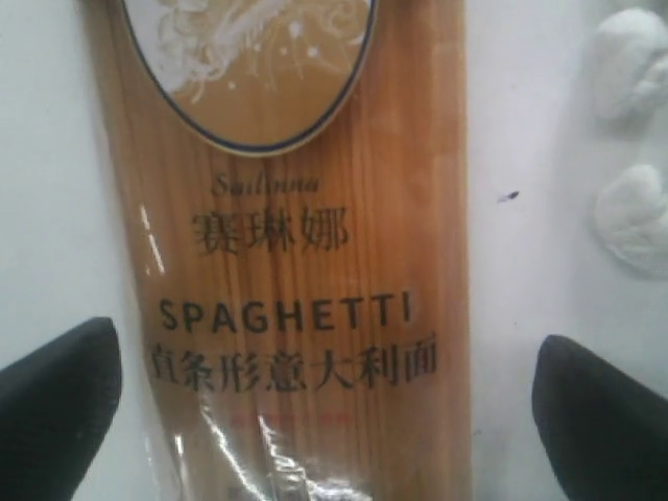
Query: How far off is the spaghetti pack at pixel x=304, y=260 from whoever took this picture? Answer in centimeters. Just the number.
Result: 11
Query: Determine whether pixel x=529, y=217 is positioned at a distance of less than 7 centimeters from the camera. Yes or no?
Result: no
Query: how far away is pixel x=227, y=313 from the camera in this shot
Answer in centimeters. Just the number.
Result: 12
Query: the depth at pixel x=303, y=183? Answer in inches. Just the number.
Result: 4
